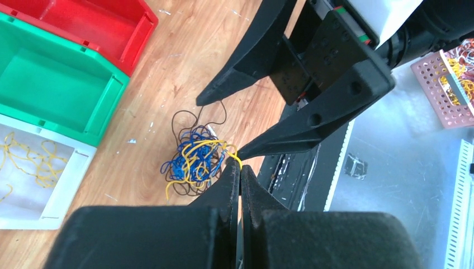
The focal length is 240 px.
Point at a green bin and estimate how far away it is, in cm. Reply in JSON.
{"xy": [63, 86], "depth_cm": 38.2}
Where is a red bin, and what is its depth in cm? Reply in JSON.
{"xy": [110, 25], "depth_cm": 42.0}
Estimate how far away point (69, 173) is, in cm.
33.2
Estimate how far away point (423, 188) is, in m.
0.58
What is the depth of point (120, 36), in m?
0.42
